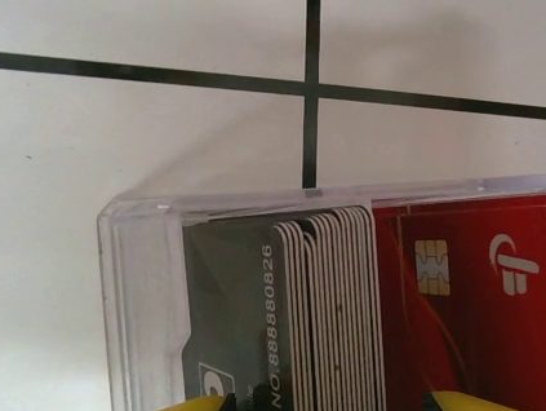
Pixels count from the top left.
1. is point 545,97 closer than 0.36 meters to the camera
Yes
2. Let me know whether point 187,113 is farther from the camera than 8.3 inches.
No
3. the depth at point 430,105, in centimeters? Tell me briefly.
Point 430,105 has a depth from the camera of 14.7 centimeters.
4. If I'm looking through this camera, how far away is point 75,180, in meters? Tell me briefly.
Point 75,180 lies at roughly 0.129 meters from the camera.
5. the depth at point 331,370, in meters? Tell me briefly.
The depth of point 331,370 is 0.079 meters.
